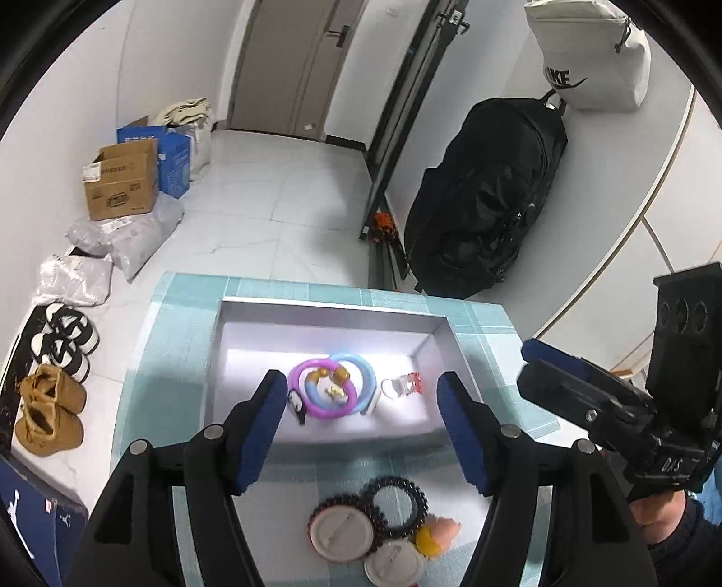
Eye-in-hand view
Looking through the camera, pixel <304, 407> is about 18.4 cm away.
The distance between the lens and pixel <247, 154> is 149.1 cm.
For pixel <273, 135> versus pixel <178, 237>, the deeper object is pixel <273, 135>.
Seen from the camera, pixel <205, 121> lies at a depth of 94.2 cm.
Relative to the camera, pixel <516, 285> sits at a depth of 49.9 cm.
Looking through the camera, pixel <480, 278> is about 49.0 cm away.
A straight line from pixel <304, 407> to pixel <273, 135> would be 234.9 cm long.
